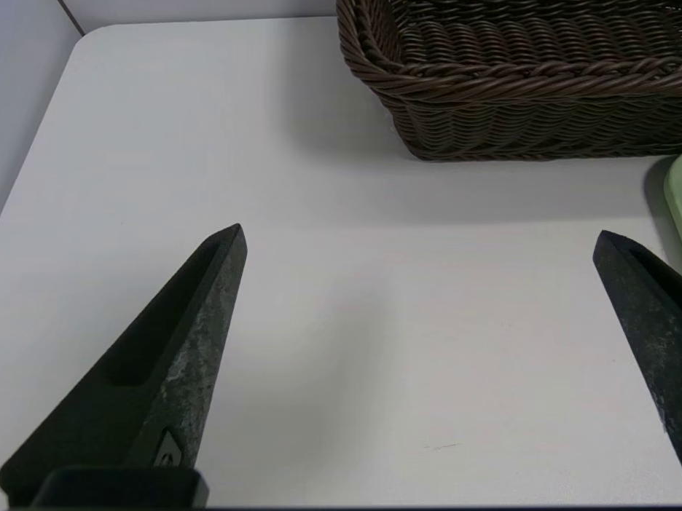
[request] Is the gap between the camera and the surface at <49, 375> smaller than 0.1 m?
a) Yes
b) No
[reply] b
[request] Determine the distance from the surface at <465, 247> to the surface at <441, 116>.
a) 0.214 m
b) 0.130 m
c) 0.352 m
d) 0.079 m
[reply] d
[request] what is distance of the surface at <626, 280> to the camera
a) 0.103 m
b) 0.061 m
[reply] a
[request] Please verify whether the lens is less than 0.1 m from the surface at <358, 457>.
a) No
b) Yes
[reply] a
[request] What depth would a depth sensor at the camera report for the surface at <263, 194>?
a) 0.179 m
b) 0.957 m
c) 0.548 m
d) 0.313 m
[reply] d
[request] If you stretched a string from the surface at <358, 457> straight to the surface at <626, 280>, how long would it be?
a) 0.167 m
b) 0.324 m
[reply] a
[request] What's the camera depth reading for the surface at <304, 97>?
a) 0.613 m
b) 0.354 m
[reply] b
[request] How far from the surface at <263, 194> is the surface at <304, 97>?
a) 0.091 m
b) 0.175 m
[reply] a
